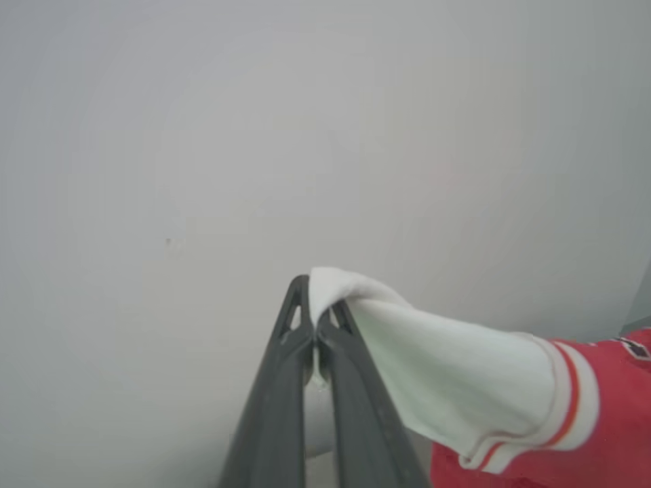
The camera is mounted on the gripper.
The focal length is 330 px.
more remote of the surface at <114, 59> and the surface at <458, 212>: the surface at <458, 212>
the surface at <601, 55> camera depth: 41.6 cm
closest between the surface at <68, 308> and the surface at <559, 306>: the surface at <68, 308>
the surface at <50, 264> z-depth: 35.7 cm
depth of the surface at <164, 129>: 32.5 cm
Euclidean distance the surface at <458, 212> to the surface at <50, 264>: 49.6 cm
